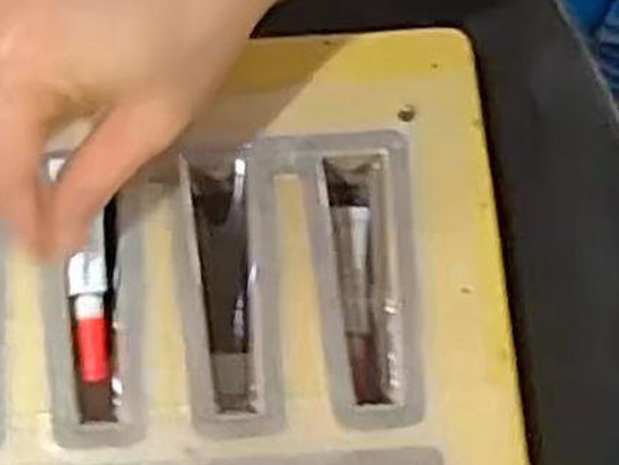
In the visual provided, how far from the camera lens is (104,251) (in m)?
0.386

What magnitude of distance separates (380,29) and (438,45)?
0.074 feet

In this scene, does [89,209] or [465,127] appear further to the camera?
[465,127]

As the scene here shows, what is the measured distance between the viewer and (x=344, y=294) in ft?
1.398

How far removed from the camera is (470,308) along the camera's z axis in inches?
15.76

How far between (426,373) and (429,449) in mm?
28

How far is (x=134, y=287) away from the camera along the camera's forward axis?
0.391 meters

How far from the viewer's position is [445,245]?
405mm

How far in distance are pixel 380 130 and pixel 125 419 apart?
5.62 inches

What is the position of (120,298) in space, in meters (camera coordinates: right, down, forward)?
(-0.069, 0.024, 0.390)

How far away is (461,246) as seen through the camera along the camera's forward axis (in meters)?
0.405

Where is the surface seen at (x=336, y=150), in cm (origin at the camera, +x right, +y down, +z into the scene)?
(1.0, -3.0, 40.9)

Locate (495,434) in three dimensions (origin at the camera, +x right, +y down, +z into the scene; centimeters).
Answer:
(6.6, 7.1, 38.6)

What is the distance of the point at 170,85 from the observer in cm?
33.8

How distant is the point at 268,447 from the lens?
37.4cm

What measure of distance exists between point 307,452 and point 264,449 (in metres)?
0.015

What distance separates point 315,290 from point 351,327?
0.031 metres

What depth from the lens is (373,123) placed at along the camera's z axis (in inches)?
16.28

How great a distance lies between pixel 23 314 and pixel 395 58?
0.556ft
